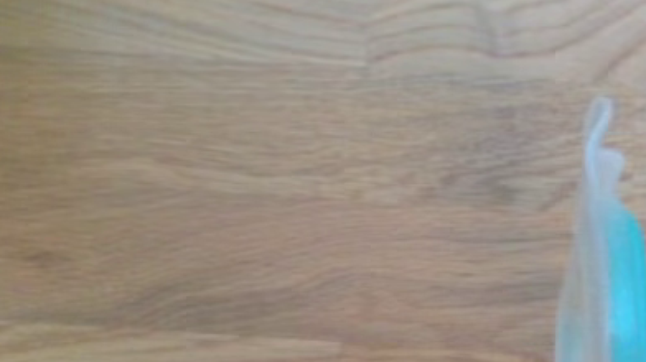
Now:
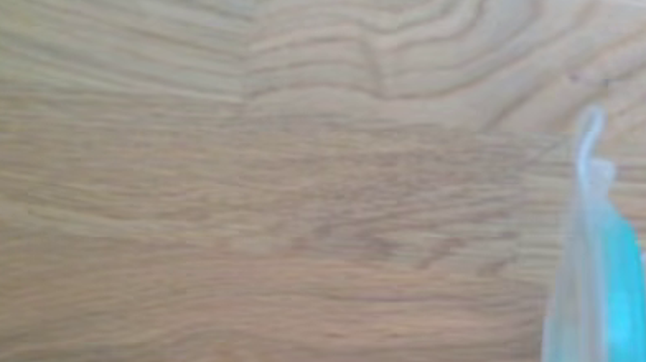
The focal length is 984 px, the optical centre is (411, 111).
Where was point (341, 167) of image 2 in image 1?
[463, 121]
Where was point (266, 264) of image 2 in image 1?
[398, 213]
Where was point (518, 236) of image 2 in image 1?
[633, 179]
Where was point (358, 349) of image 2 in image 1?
[489, 288]
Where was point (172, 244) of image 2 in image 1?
[310, 197]
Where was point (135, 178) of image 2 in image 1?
[273, 139]
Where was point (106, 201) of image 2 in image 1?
[247, 160]
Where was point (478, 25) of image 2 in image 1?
out of view
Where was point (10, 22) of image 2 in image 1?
[150, 1]
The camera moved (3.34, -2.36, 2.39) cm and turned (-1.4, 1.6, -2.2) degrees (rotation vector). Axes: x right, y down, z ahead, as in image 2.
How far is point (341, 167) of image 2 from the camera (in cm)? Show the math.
Same point in image 1: (463, 121)
Lens distortion: small
Without the rotation = (463, 121) rotated by (1.4, -1.6, 2.2) degrees = (436, 98)
Shift in x = 436 - 341 = 95 px
Pixels from centre = 436 - 411 = 25 px
Depth = (focal length * move right - pixels from centre * move ahead) / shift = (984 * 3.34 - 25 * 2.39) / 95 = (3286.56 - 59.75) / 95 = 3226.81 / 95 = 34.0 cm
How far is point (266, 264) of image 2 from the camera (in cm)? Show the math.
Same point in image 1: (398, 213)
Lens distortion: small
Without the rotation = (398, 213) rotated by (1.4, -1.6, 2.2) degrees = (367, 188)
Shift in x = 367 - 266 = 101 px
Pixels from centre = 367 - 411 = -44 px
Depth = (focal length * move right - pixels from centre * move ahead) / shift = (984 * 3.34 - (-44) * 2.39) / 101 = (3286.56 - (-105.16)) / 101 = 3391.72 / 101 = 33.6 cm
